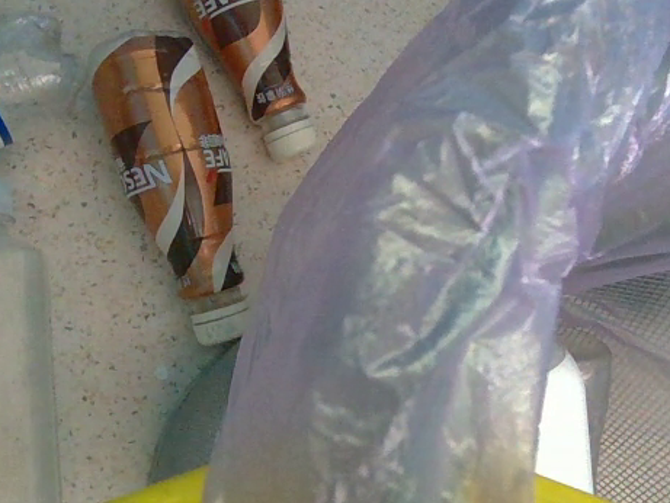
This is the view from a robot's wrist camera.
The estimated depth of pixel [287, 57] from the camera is 13.7 in.
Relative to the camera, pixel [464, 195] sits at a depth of 2.3 in.
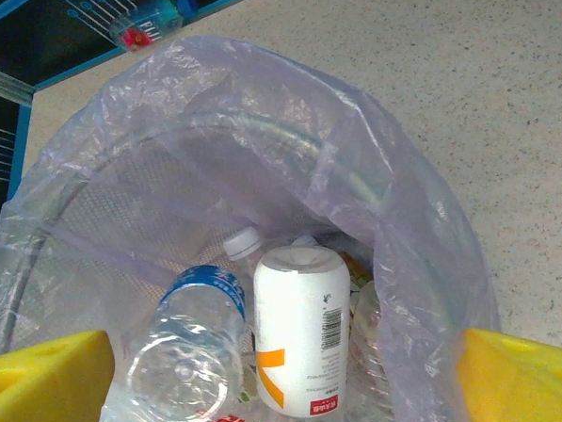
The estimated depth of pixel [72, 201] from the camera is 8.5 in.
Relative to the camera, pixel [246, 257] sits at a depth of 12.3 in.
